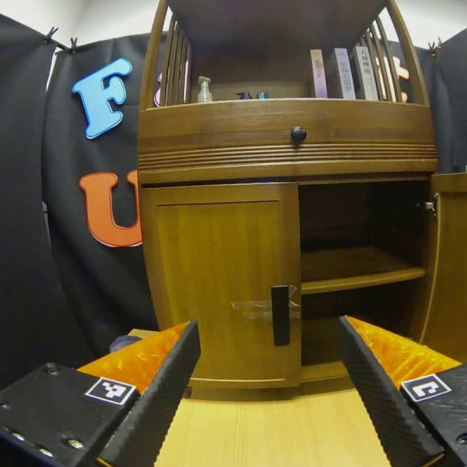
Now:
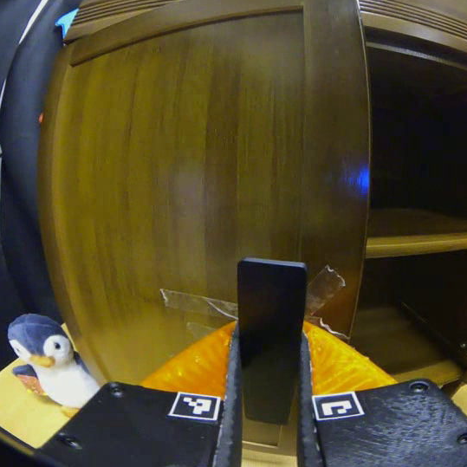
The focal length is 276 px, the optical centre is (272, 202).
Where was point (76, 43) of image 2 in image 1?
[154, 190]
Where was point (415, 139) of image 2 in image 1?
[372, 195]
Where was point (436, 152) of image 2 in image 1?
[383, 208]
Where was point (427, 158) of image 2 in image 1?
[379, 211]
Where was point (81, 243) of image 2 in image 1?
[181, 294]
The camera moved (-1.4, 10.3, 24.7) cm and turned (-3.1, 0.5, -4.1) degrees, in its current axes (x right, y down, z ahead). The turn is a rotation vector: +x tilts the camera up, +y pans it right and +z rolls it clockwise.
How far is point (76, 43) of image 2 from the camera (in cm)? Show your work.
Same point in image 1: (154, 190)
Lens distortion: too large to triangulate
Depth by eye: about 15.8 cm
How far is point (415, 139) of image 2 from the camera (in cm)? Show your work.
Same point in image 1: (372, 195)
Lens distortion: too large to triangulate
Depth by eye: about 49.9 cm
